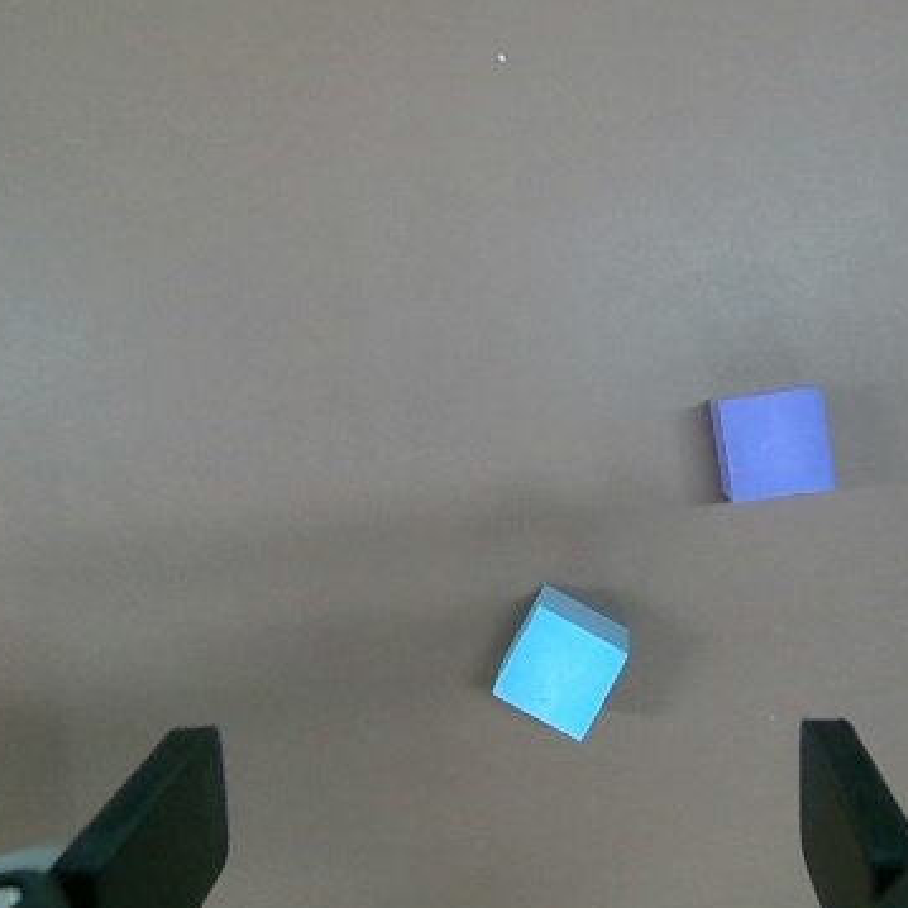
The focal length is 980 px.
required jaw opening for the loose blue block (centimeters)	6.4
